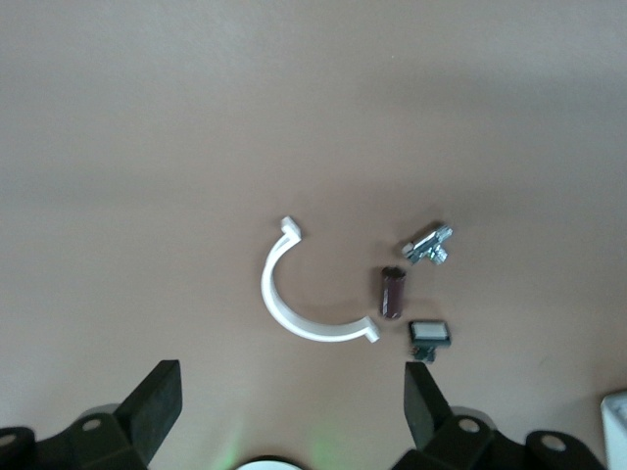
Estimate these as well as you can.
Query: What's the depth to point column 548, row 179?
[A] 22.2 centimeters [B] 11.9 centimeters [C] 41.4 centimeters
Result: C
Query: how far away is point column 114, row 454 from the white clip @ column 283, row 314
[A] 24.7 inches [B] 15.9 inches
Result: B
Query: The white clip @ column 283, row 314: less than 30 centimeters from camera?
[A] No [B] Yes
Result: A
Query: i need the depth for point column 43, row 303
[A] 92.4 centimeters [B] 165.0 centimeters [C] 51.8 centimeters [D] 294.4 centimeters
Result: C
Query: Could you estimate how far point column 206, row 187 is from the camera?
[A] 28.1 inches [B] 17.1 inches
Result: B
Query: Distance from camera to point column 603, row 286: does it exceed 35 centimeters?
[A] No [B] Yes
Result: B
